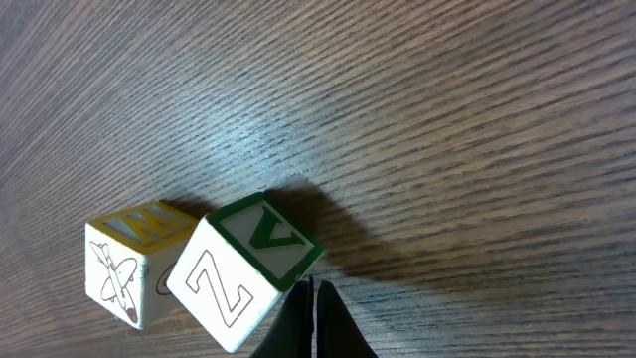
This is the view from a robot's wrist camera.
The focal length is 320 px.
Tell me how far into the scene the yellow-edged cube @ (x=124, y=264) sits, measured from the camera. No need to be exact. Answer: About 104 millimetres
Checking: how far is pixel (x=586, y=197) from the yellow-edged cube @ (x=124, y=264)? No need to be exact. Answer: About 131 millimetres
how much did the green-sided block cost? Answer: can't tell from a photo
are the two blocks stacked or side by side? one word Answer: adjacent
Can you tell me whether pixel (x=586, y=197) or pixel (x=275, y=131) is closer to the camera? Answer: Pixel (x=586, y=197)
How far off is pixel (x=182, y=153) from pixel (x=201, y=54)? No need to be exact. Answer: About 38 millimetres
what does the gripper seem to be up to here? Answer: It looks like it's going in to pick up or move one of the toy blocks on the table.
